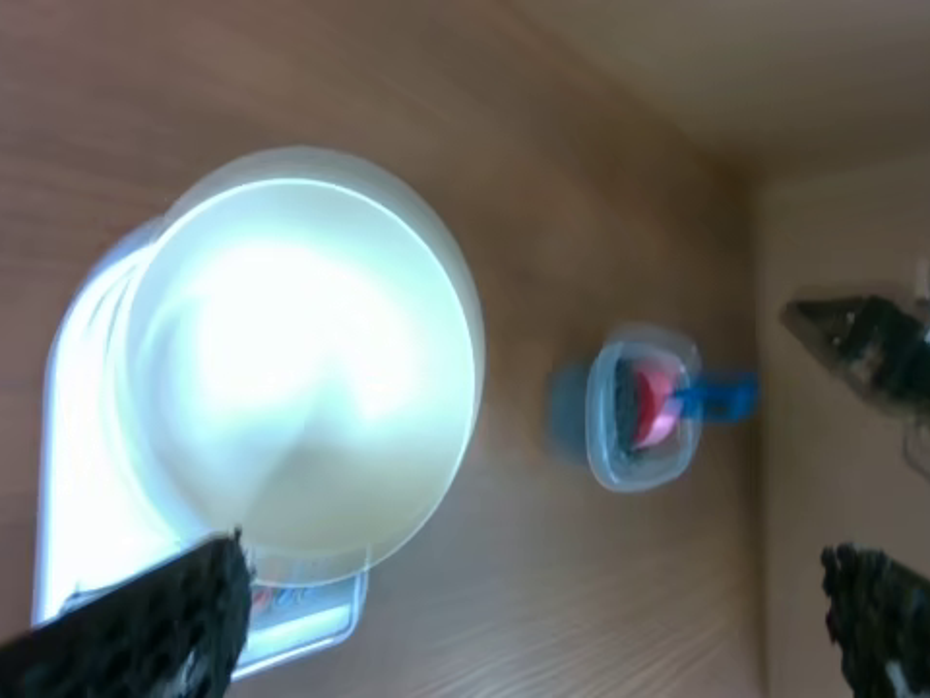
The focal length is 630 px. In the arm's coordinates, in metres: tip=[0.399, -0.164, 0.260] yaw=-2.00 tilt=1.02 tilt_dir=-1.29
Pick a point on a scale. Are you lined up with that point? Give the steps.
Scale: pixel (101, 536)
Spot straight below the gripper: (69, 480)
Offset right in the picture ≈ 0.014 m
Offset up in the picture ≈ -0.022 m
Picture right, in the arm's axes = (cos(yaw), sin(yaw)) = (cos(-2.00), sin(-2.00)) = (-0.416, -0.909)
Picture up, in the arm's axes = (-sin(yaw), cos(yaw)) = (0.909, -0.416)
Move = offset right × picture right + offset up × picture up = 0.014 × (-0.416, -0.909) + (-0.022) × (0.909, -0.416) = (-0.026, -0.004) m
Goal = tip + move = (0.399, -0.164) + (-0.026, -0.004) = (0.373, -0.168) m
Distance to move = √((-0.026)² + (-0.004)²) = 0.026 m
Lined up (within 0.02 m)? 0.026 ≥ 0.02, so no
